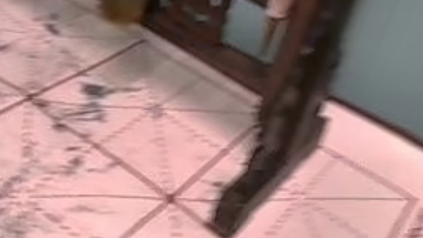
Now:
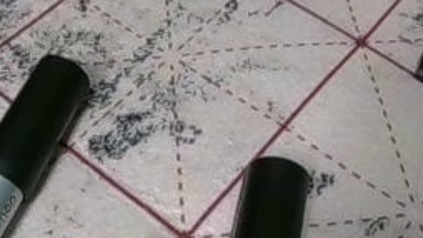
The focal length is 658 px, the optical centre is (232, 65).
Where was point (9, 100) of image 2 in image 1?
out of view
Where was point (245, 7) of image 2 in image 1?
[86, 165]
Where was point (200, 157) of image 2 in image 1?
out of view
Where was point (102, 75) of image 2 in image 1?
out of view
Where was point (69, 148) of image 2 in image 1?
out of view
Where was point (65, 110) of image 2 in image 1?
out of view
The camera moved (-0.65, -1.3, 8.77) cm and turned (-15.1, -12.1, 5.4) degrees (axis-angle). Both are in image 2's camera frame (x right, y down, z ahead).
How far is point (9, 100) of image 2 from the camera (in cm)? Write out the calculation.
Same point in image 1: out of view, so can't triangulate
Estimated depth ≈ 22.3 cm
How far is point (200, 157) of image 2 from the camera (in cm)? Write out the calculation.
Same point in image 1: out of view, so can't triangulate
Estimated depth ≈ 21.1 cm
